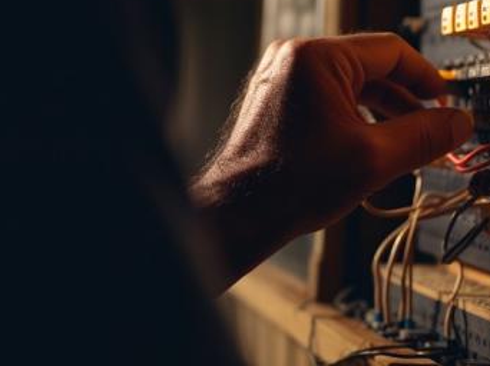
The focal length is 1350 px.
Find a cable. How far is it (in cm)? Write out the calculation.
Position in the image: (390, 272)
Edge pixels: (384, 322), (407, 222)
Span in pixels = sqrt((407 - 384)^2 + (322 - 222)^2) = 103 px
Real span ≈ 8.7 cm
Distance = focal length * real span / span in pixels = 1350 * 8.7 / 103 = 114.0 cm
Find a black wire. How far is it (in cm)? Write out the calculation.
Position in the image: (452, 228)
Edge pixels: (442, 262), (472, 196)
Span in pixels = sqrt((472 - 442)^2 + (262 - 196)^2) = 72 px
Real span ≈ 5.9 cm
Distance = focal length * real span / span in pixels = 1350 * 5.9 / 72 = 110.6 cm
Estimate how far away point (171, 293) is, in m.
0.805
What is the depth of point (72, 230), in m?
0.804
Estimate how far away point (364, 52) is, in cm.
108.7
